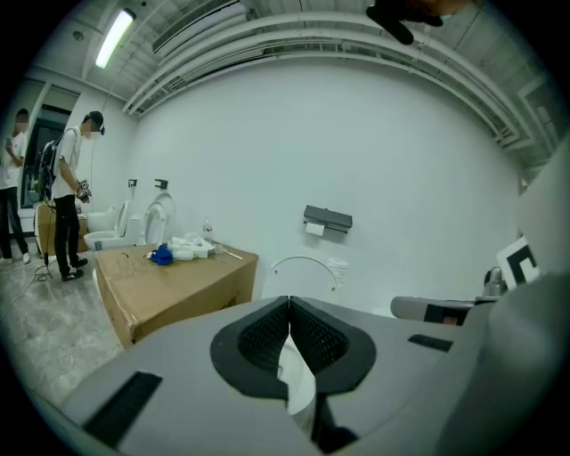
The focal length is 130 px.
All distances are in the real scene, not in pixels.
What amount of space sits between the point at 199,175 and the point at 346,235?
130.1 cm

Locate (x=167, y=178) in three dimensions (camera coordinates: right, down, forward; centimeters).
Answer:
(-135.4, -57.5, 118.9)

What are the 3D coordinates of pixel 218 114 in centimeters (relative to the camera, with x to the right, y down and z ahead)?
(-65.1, -109.9, 97.7)

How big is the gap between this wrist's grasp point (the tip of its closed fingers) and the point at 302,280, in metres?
0.53

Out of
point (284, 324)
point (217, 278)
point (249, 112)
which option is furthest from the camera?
point (249, 112)

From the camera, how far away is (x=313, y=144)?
81.6 cm

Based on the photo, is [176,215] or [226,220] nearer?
[226,220]

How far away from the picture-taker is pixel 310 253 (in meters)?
0.88

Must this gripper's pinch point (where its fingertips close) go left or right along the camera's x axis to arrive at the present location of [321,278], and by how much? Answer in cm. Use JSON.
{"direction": "right", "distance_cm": 14.8}

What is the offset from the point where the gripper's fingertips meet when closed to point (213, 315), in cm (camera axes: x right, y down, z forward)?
(-5.4, 0.2, -4.0)

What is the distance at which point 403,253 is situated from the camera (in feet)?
2.42

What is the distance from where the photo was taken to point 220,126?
38.43 inches

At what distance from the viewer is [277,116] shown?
2.802 ft

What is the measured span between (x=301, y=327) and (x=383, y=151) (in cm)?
107.4

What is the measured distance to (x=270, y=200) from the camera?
3.002ft

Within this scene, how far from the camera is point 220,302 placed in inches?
23.30

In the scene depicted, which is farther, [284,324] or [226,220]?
[226,220]

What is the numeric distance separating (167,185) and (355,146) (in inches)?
72.97

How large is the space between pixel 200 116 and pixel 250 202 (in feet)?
3.95

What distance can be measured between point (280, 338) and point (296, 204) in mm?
830

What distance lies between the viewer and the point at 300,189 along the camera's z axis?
862 mm

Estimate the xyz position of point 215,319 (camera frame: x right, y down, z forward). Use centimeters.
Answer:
(-4.3, 5.5, 6.7)

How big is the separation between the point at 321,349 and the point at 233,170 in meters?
1.13

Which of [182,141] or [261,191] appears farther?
[182,141]

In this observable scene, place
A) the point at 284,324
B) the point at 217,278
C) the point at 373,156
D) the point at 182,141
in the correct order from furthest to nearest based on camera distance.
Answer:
the point at 182,141 > the point at 373,156 > the point at 217,278 > the point at 284,324

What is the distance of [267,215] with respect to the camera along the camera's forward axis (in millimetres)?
929

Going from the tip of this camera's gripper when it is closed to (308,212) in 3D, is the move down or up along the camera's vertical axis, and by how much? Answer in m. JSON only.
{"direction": "up", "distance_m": 0.152}
